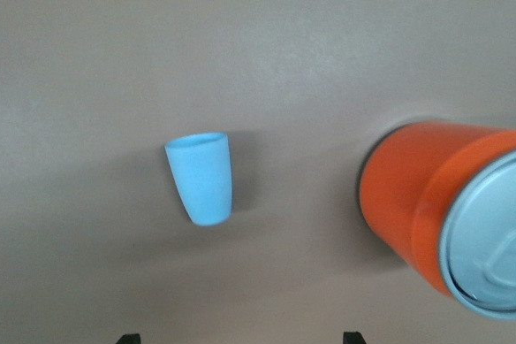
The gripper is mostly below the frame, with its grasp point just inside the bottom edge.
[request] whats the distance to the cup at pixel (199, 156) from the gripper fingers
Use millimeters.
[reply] About 274 millimeters
